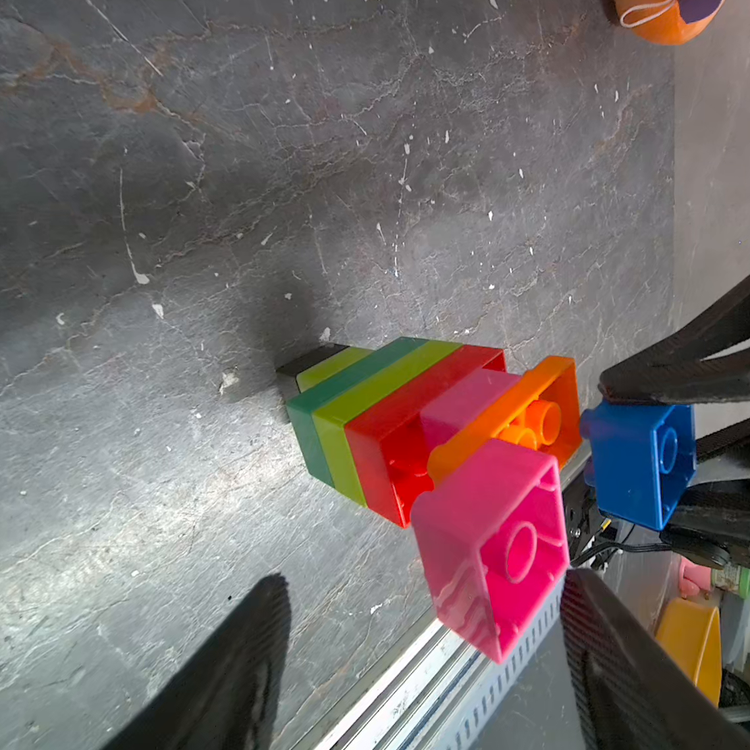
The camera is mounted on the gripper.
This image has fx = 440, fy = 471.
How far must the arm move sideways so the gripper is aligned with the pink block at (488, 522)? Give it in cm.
right: 1.2
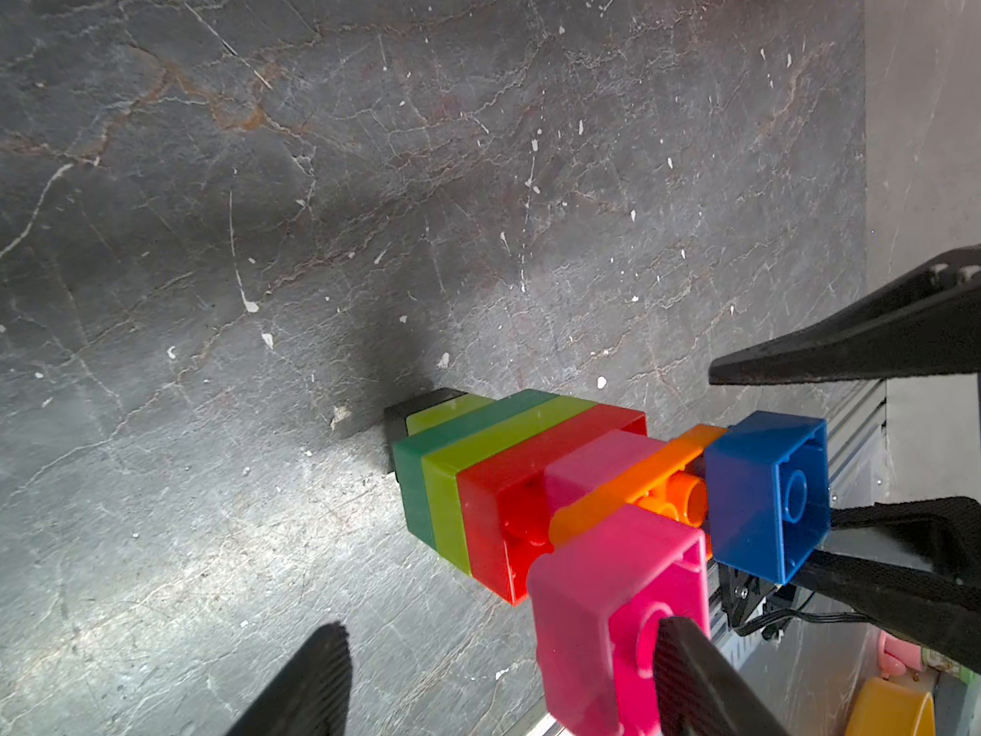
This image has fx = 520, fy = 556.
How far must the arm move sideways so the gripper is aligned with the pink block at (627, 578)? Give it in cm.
right: 2.2
